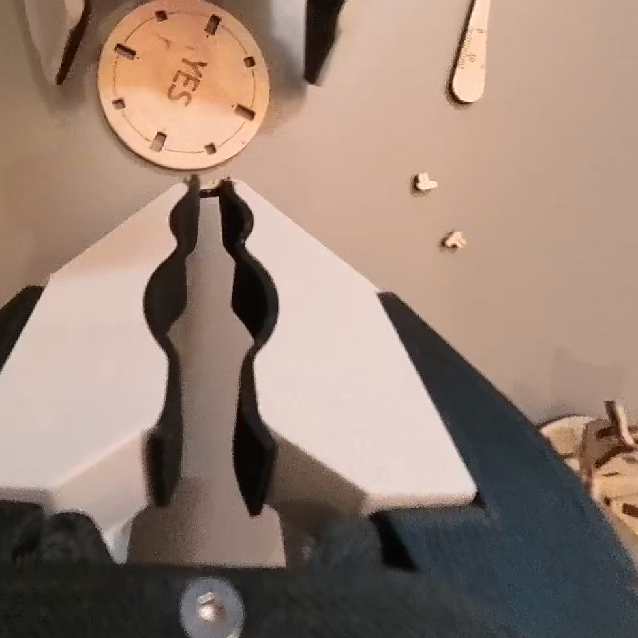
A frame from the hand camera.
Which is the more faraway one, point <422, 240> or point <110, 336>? Point <422, 240>.
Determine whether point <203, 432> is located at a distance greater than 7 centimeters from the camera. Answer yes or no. Yes.
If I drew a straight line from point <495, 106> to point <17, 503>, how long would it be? 19.3 centimeters.
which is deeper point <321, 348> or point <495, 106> Point <495, 106>.
